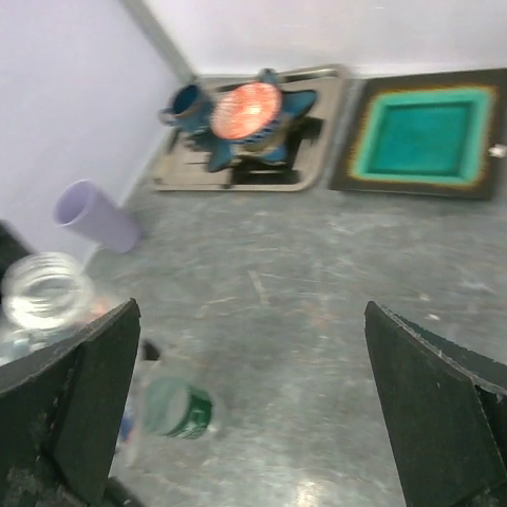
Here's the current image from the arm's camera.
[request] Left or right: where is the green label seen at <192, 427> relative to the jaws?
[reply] Left
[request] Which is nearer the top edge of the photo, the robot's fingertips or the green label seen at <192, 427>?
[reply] The robot's fingertips
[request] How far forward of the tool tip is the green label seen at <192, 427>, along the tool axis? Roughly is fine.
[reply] About 0.07 meters
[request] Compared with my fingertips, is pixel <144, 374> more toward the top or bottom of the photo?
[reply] Bottom
